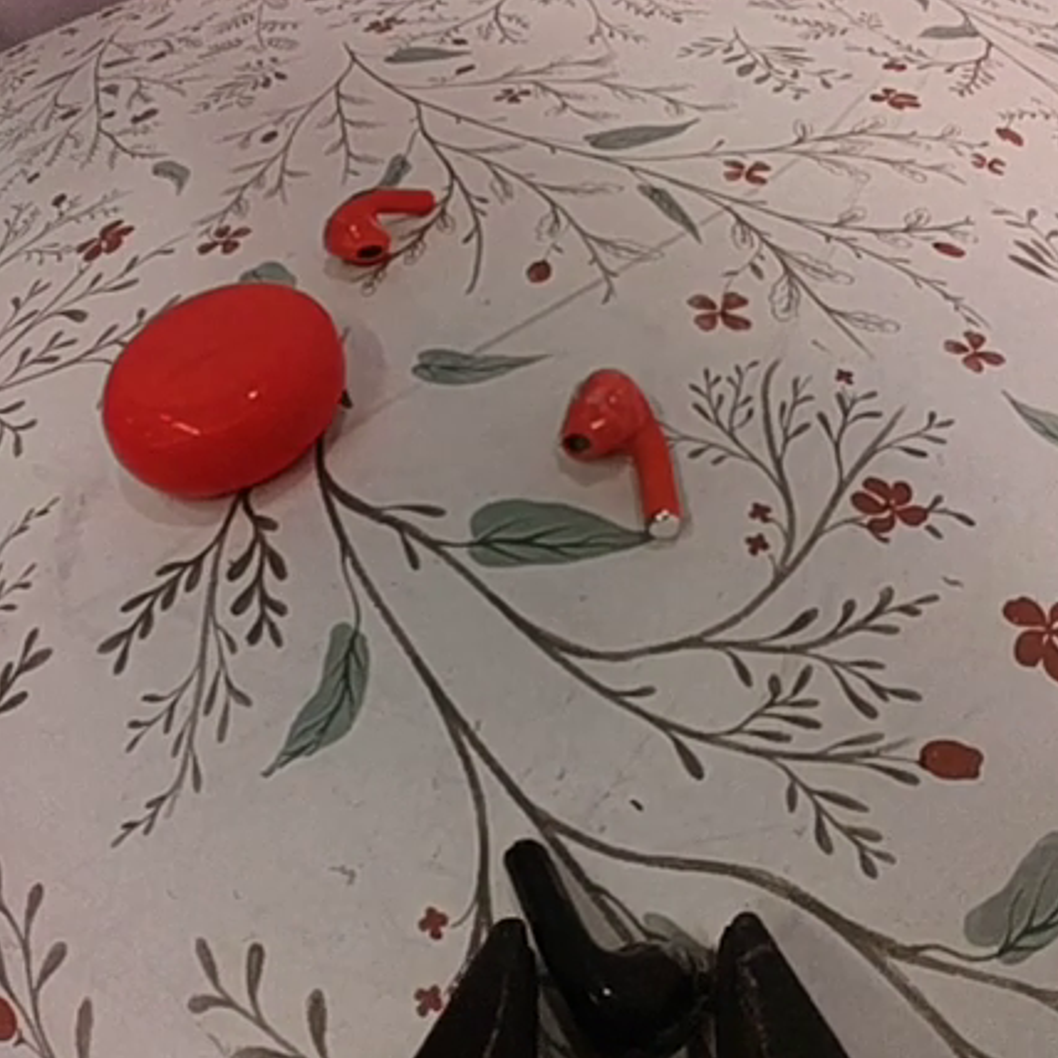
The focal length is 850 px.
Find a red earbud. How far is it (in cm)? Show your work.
Location: (613, 422)
Endpoints: (578, 394), (678, 494)
Size in the image = √((678 - 578)² + (494 - 394)²) = 141 px
Physical size ≈ 2.3 cm
Depth = focal length × physical size / size in the image = 850 × 2.3 / 141 = 13.9 cm
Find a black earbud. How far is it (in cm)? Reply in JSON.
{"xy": [628, 999], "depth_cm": 8.7}
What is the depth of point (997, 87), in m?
0.255
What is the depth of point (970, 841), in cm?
10.4
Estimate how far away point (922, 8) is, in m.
0.309
